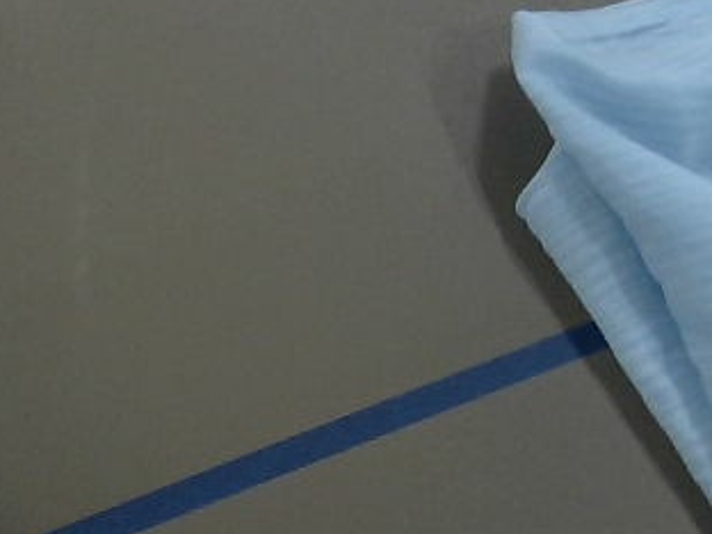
Operator: What's the camera's distance to the point at (498, 491), in inches?
Robot: 12.8
Operator: Let me know the depth of the point at (690, 373). [inches]
Robot: 13.4
Operator: distance camera the point at (170, 434)
[inches]
Robot: 12.7
